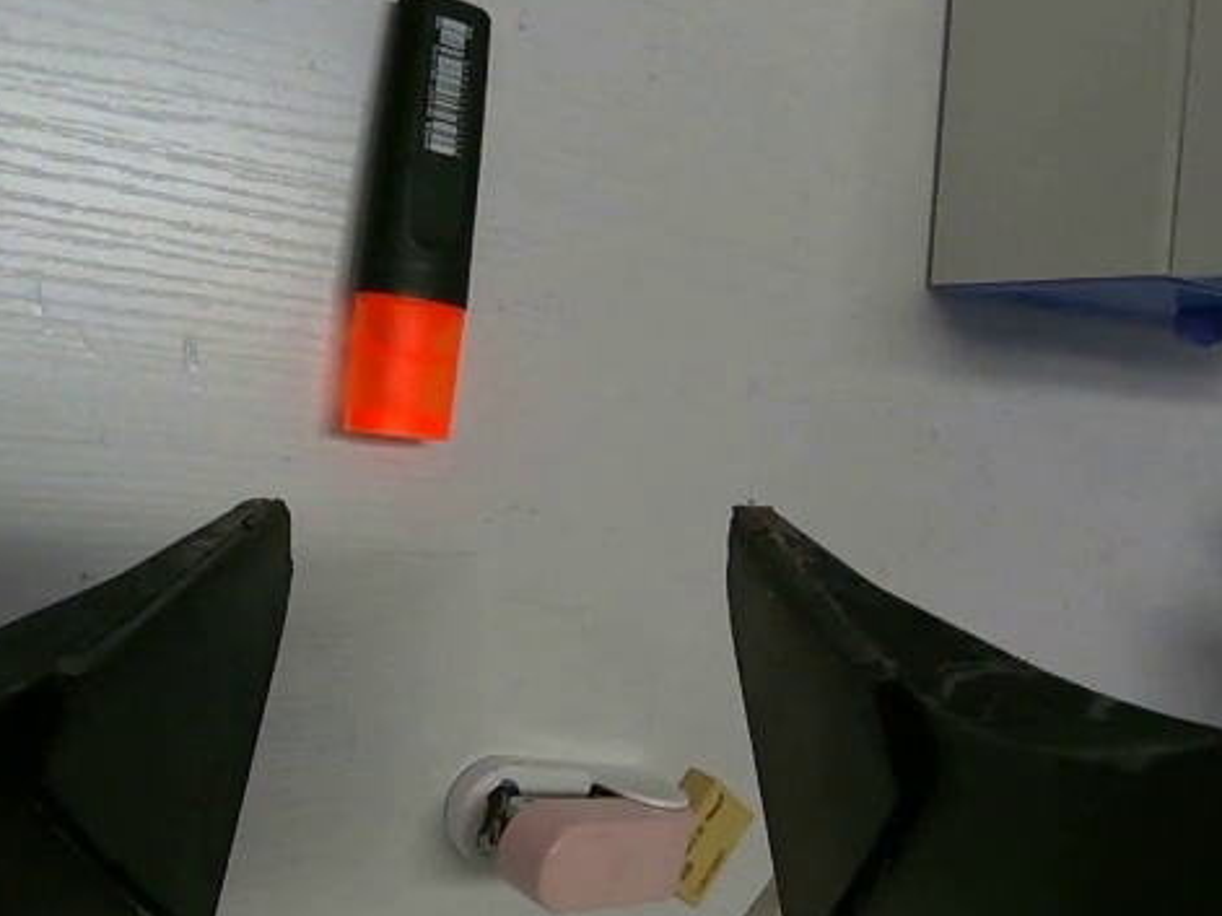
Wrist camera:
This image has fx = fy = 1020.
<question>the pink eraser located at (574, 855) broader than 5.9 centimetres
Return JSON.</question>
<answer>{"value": false}</answer>
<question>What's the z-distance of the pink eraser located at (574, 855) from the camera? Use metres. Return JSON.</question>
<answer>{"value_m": 0.239}</answer>
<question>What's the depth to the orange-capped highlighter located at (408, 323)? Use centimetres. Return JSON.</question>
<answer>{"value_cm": 23.4}</answer>
